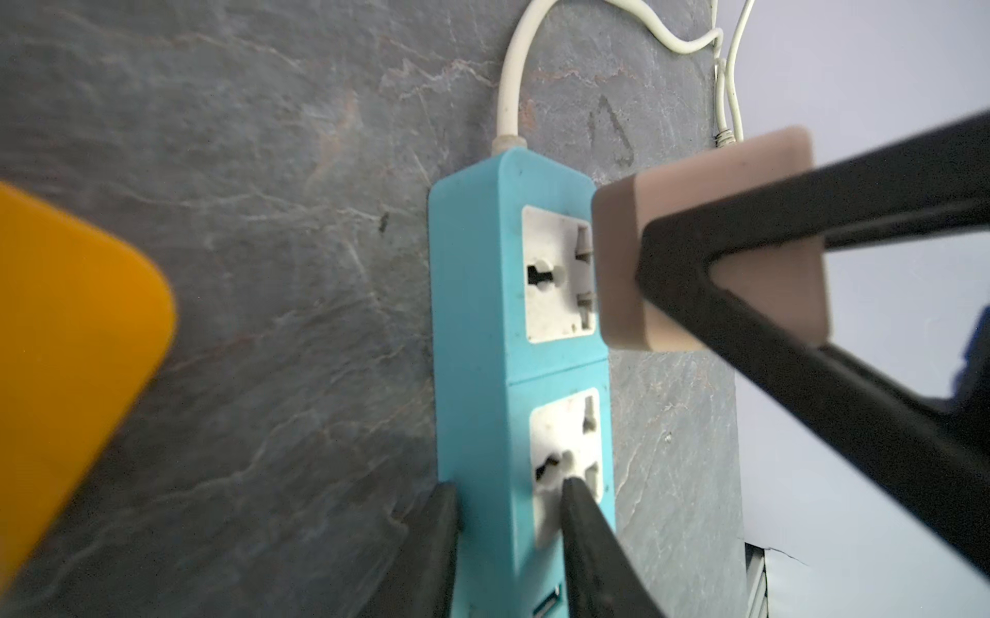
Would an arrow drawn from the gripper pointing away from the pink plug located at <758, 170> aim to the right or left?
left
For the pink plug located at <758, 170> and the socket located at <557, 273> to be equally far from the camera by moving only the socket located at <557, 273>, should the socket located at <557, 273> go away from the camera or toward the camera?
toward the camera
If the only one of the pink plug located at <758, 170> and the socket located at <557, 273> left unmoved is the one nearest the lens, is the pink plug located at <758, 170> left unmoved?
yes
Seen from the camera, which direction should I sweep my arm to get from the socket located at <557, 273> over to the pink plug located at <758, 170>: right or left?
right
